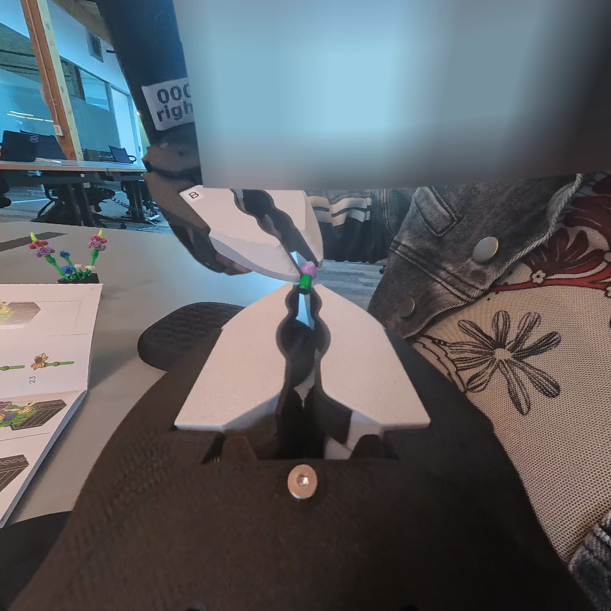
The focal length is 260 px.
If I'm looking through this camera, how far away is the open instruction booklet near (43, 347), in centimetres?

21.7 centimetres

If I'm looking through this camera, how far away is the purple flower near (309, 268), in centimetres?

14.0 centimetres

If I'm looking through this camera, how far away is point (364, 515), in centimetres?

4.5 centimetres

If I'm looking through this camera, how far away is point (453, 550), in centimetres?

4.1 centimetres

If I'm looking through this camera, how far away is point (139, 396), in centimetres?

21.9 centimetres

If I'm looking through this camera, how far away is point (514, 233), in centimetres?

16.6 centimetres

